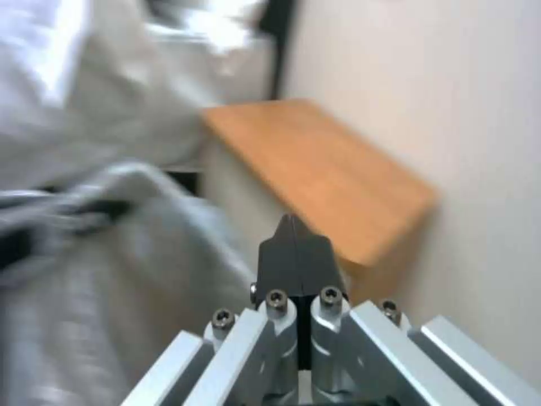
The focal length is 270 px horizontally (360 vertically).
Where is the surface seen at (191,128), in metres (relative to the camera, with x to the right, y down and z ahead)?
(-0.185, -0.134, 0.636)

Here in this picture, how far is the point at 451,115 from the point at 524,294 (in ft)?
0.937

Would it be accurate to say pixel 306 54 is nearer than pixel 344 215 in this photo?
No

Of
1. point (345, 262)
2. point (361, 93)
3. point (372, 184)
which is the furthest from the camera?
point (361, 93)

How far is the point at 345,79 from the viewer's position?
68.7 centimetres

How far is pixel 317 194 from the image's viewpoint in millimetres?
444

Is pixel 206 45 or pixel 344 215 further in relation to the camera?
pixel 206 45

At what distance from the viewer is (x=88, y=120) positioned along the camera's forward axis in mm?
441

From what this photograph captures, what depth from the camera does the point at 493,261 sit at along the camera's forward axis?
20.96 inches

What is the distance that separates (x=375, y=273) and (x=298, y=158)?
20.1 centimetres

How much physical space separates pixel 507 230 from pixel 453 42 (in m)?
0.285

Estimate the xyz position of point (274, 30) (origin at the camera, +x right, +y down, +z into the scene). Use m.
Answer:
(0.009, -0.361, 0.752)

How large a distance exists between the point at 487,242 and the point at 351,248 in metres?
0.358

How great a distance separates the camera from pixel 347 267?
1.182 ft

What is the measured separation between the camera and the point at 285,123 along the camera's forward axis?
24.15 inches

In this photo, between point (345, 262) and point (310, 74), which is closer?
point (345, 262)

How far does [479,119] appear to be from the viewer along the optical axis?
0.508 m

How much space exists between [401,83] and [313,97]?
0.239 metres

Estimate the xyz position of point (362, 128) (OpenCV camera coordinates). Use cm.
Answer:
(22.6, -14.3, 67.8)

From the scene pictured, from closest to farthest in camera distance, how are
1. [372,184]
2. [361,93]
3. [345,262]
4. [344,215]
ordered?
[345,262] → [344,215] → [372,184] → [361,93]

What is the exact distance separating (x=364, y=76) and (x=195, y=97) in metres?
0.399

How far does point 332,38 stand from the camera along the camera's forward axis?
691 millimetres

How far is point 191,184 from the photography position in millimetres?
690
